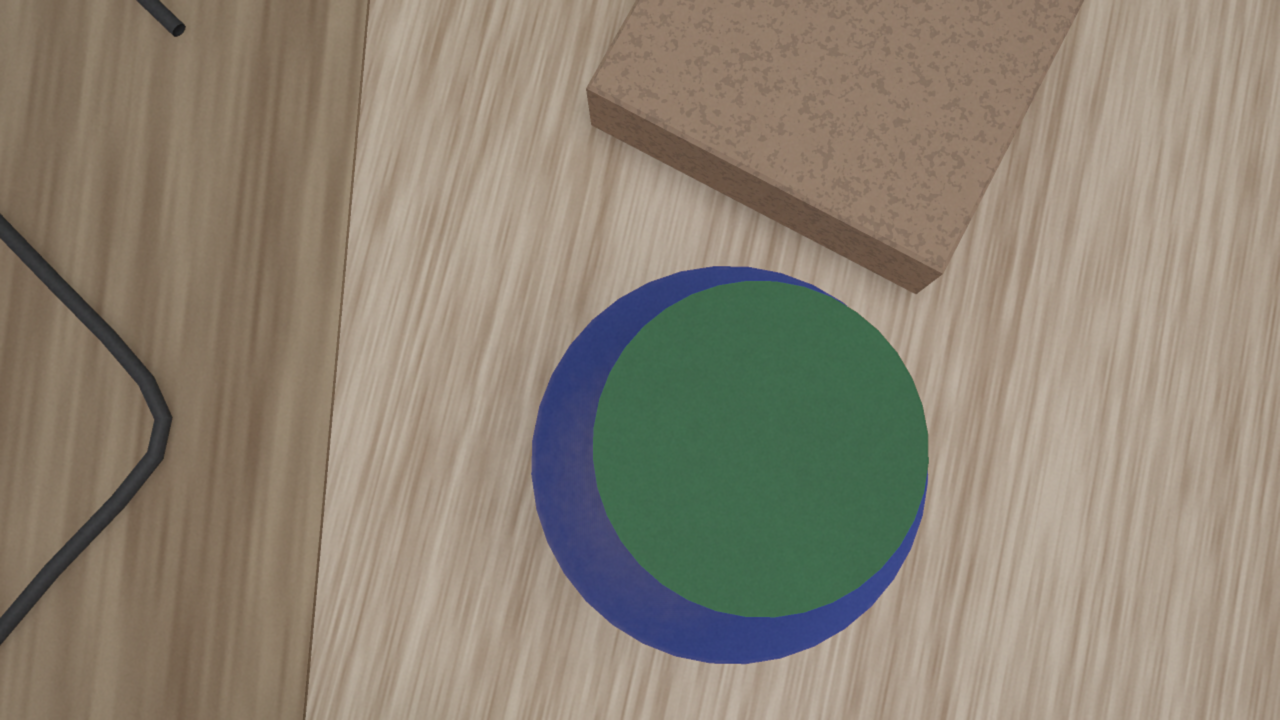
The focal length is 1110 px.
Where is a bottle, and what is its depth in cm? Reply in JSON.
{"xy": [730, 464], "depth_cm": 9.9}
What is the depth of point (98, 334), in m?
0.22
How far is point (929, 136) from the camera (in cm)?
20.4
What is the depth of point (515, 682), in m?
0.21
